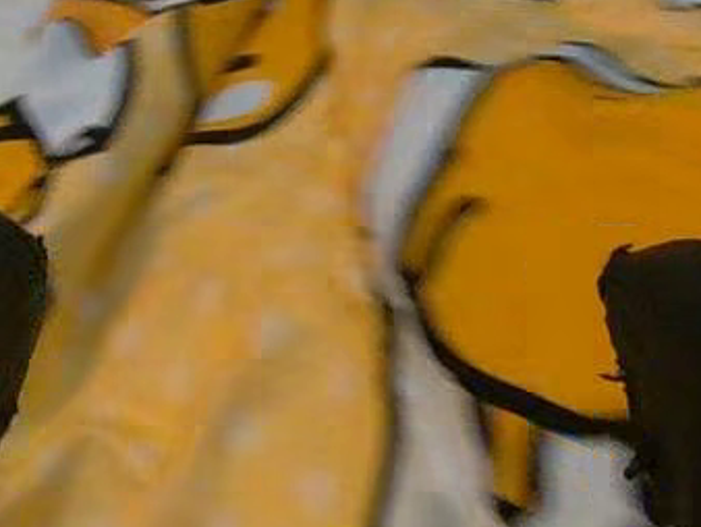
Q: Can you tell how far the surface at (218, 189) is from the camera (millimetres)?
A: 300 millimeters.
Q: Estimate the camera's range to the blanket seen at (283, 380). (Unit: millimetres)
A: 244 millimeters.
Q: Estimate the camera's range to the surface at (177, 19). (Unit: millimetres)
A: 325 millimeters.
